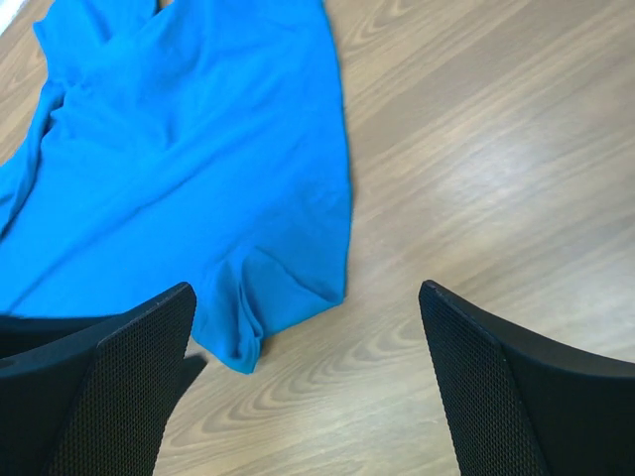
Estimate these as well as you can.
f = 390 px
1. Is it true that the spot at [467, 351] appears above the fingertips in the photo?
no
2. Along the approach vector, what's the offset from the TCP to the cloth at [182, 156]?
21.0 centimeters
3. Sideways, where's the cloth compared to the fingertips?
12.0 centimeters left
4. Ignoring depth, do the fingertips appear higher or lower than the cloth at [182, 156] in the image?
lower
